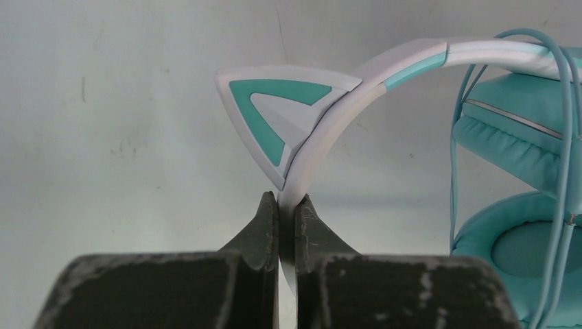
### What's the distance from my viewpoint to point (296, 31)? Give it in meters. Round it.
approx. 0.31 m

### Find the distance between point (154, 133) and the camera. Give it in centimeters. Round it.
approx. 29 cm

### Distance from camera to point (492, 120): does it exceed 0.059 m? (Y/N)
Y

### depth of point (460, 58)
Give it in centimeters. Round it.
approx. 10 cm

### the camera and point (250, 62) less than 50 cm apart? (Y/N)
Y

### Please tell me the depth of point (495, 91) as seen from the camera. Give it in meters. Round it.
approx. 0.12 m

